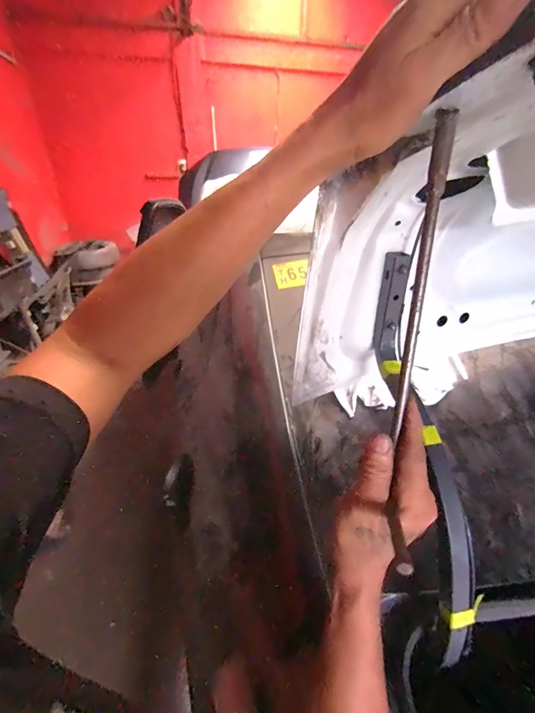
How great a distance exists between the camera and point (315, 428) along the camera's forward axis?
551mm

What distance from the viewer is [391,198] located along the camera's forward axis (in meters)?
0.338

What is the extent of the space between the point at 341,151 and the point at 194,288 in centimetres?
14.9

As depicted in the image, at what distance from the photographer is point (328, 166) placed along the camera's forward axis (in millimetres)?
245

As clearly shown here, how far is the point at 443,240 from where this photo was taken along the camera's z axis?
1.287ft

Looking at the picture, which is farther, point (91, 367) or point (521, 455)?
point (521, 455)

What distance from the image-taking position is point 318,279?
39.5 cm

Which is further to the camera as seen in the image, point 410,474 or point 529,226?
point 529,226

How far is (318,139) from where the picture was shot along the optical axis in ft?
0.763

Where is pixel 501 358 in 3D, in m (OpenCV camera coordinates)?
(0.434, 0.004, 0.613)

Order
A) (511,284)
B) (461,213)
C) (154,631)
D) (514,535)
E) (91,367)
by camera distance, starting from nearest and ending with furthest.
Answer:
(91,367)
(461,213)
(514,535)
(511,284)
(154,631)

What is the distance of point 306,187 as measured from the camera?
260 mm

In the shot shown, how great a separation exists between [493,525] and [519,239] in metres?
0.389

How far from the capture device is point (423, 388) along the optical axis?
1.845 ft

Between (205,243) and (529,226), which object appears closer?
(205,243)

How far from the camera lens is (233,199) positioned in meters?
0.253

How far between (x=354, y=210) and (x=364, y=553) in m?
0.322

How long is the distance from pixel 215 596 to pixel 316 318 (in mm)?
443

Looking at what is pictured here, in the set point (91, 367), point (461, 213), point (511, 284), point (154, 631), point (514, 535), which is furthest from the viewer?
point (154, 631)

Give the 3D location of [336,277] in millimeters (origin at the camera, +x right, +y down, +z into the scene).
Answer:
(83, -95, 395)

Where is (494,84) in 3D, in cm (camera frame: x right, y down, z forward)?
(14.0, -16.8, 20.4)

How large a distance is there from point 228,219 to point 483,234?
34.9 cm

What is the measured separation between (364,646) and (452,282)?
412 millimetres
